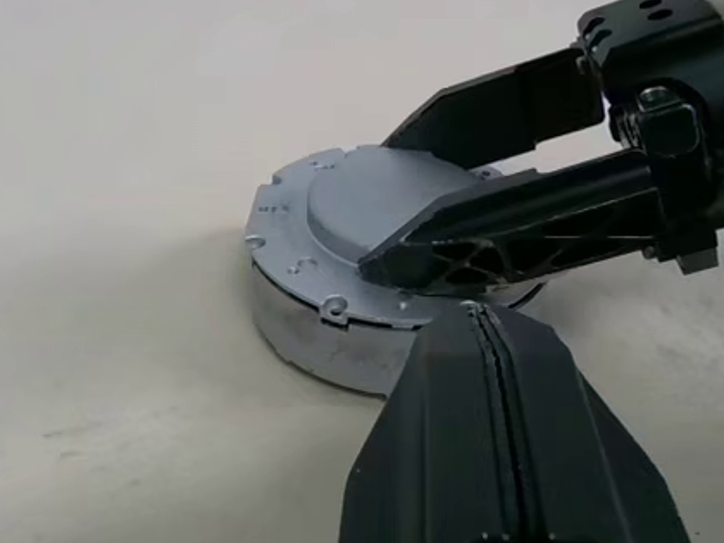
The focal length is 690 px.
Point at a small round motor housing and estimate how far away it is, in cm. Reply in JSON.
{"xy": [333, 204], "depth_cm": 19.8}
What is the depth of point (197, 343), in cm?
21.1
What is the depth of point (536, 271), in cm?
16.2
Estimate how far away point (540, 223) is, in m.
0.15
